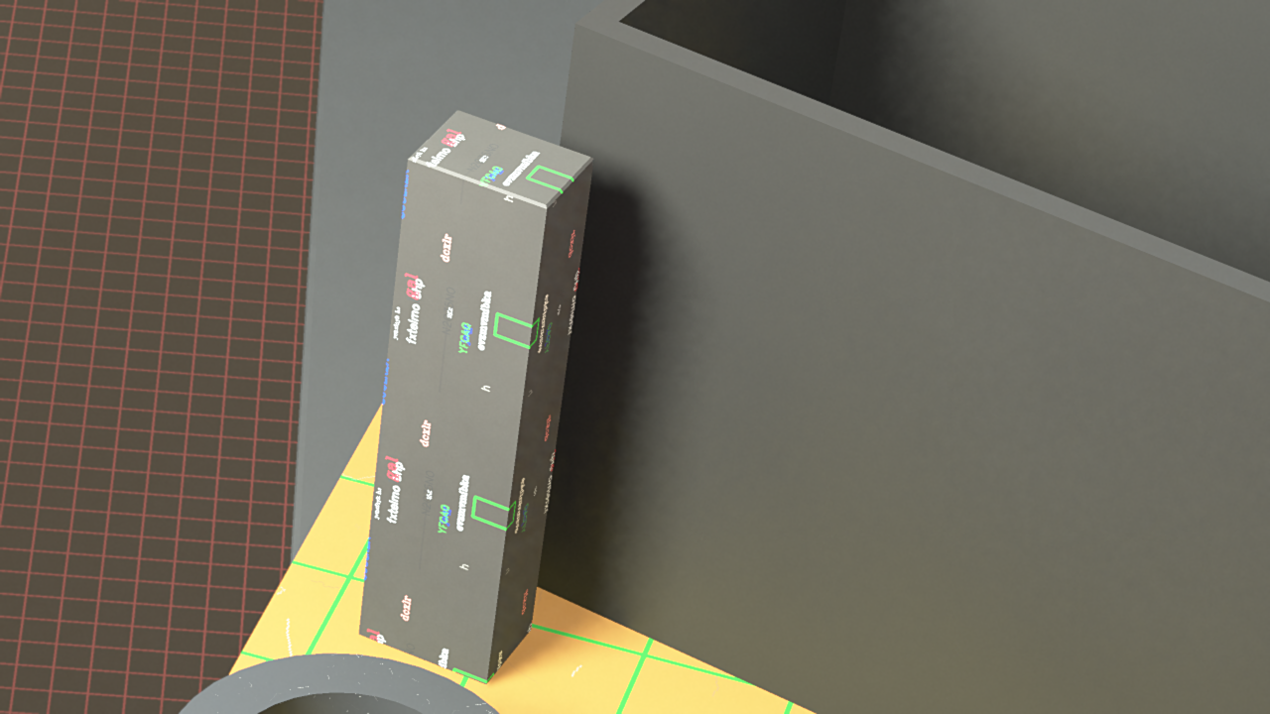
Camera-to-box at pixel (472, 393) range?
1.39 metres
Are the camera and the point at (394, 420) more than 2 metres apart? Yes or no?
no
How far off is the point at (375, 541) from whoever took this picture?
1.44 metres
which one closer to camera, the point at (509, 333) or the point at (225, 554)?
the point at (509, 333)
